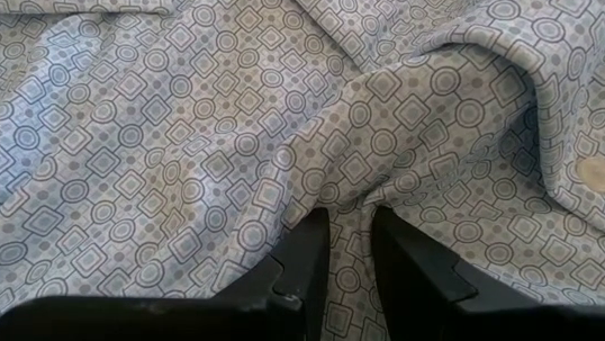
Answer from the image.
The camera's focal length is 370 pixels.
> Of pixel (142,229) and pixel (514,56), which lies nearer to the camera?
Pixel (514,56).
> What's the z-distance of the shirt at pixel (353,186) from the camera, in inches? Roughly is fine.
4 in.
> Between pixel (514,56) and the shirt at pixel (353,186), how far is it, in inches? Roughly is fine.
2 in.
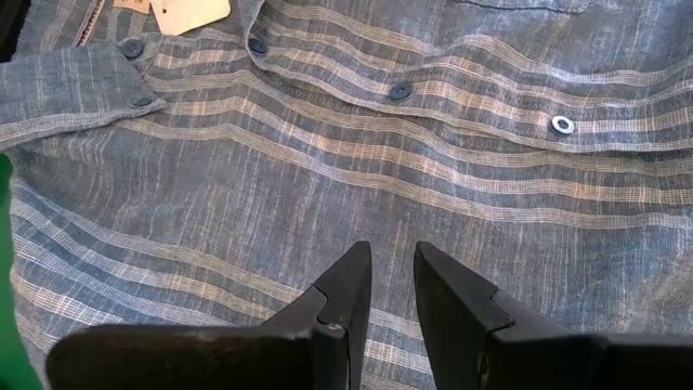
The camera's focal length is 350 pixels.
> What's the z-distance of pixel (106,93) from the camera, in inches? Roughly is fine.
8 in.
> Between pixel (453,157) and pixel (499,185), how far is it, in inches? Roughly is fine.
1 in.
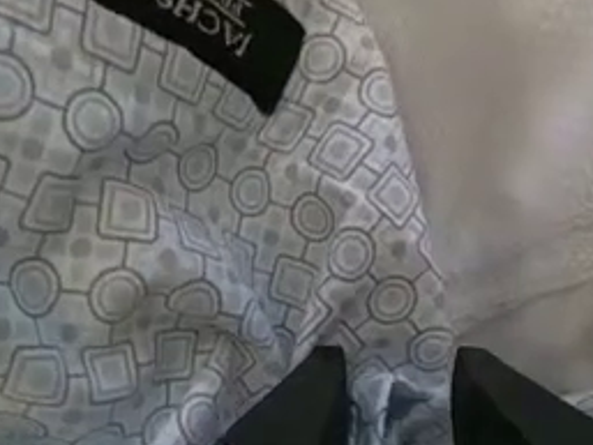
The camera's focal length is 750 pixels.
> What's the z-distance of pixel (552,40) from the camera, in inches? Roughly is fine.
4 in.
